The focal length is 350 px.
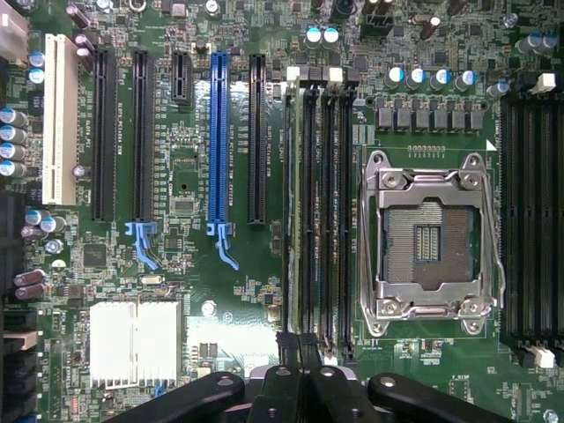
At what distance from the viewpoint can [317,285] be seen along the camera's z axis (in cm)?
19.2

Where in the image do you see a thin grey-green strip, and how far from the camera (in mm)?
(297, 221), 189 mm

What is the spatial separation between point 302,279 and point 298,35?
5.41 inches

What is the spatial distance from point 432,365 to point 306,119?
15.7 cm

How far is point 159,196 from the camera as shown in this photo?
19.1 centimetres

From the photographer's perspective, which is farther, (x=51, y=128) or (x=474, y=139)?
(x=474, y=139)

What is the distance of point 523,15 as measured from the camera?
20.3cm

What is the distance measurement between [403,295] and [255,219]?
9.2 cm

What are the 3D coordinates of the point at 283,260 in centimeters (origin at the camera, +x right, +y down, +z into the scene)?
(0.1, 2.5, 19.3)

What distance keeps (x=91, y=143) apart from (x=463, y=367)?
0.245 m

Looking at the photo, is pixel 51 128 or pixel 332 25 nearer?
pixel 51 128

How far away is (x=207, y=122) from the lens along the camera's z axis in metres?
0.192

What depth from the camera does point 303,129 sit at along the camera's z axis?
0.193 metres

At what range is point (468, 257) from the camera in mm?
196

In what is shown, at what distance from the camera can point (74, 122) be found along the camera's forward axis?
7.29 inches

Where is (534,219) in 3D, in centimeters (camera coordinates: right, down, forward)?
(14.6, 0.2, 19.8)

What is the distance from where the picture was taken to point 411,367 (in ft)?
0.643
